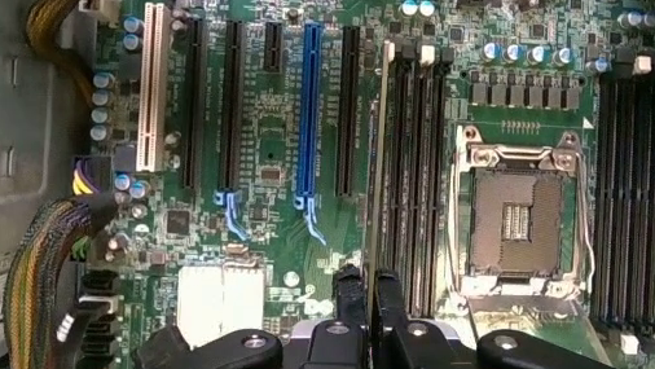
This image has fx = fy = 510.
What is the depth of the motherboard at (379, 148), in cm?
27.7
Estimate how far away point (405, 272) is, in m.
0.274
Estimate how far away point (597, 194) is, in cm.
28.0
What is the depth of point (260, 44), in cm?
27.5
